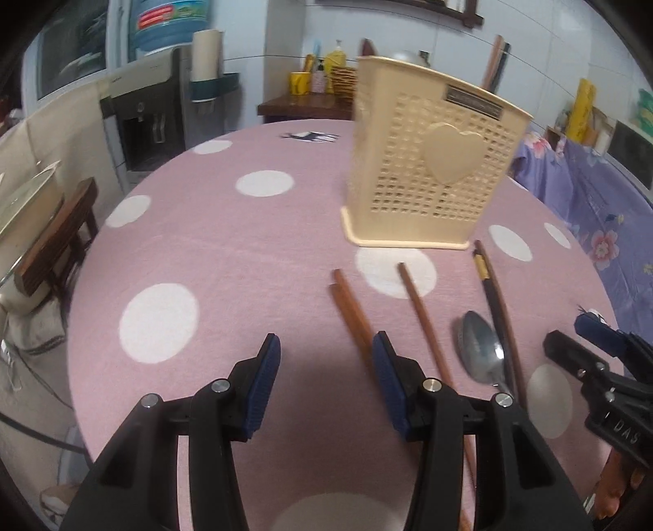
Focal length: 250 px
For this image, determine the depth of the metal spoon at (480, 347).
approximately 13.7 cm
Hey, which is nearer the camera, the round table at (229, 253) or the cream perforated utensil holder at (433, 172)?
the cream perforated utensil holder
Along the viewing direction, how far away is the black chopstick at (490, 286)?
approximately 19.3 cm
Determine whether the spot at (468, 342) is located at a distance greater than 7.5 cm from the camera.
yes
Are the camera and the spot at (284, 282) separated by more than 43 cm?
no
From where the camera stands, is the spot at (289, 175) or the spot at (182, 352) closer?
the spot at (182, 352)
